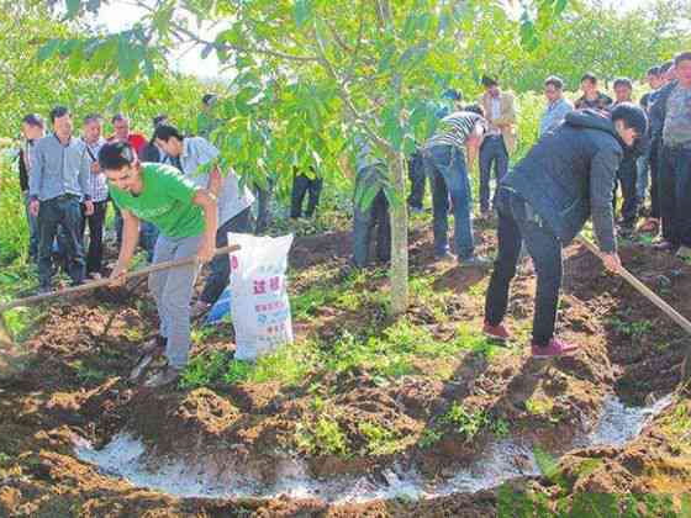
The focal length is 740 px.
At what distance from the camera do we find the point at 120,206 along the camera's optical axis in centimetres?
462

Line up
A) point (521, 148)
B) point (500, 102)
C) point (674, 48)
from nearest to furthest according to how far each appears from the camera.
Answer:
1. point (500, 102)
2. point (521, 148)
3. point (674, 48)

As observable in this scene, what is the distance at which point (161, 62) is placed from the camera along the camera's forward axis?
160 inches

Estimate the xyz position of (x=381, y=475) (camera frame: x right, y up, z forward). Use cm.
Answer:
(18, -105, 359)

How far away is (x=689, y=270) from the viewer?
5.74 m

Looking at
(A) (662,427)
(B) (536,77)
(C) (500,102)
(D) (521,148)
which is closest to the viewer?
(A) (662,427)

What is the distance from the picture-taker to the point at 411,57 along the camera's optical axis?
11.7ft

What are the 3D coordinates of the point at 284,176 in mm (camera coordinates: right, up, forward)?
(-368, 495, 4490)

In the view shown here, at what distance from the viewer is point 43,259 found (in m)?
6.46

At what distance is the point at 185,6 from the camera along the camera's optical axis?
3.70 meters

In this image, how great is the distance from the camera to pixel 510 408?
3.90 meters

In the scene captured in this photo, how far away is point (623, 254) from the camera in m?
6.46

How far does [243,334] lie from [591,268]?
3.18 meters

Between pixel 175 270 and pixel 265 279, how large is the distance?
0.55 meters

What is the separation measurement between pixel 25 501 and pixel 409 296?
3.17 m

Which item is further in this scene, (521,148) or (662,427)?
(521,148)

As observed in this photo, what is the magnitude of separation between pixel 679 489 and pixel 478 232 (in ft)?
16.7

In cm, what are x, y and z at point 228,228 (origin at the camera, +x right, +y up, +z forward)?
(-90, 23, 579)

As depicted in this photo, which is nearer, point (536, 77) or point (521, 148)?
point (521, 148)

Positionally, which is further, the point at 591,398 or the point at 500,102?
the point at 500,102

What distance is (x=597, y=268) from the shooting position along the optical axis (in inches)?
245

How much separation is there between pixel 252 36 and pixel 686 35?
32925 mm

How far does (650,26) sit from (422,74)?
35.3 metres
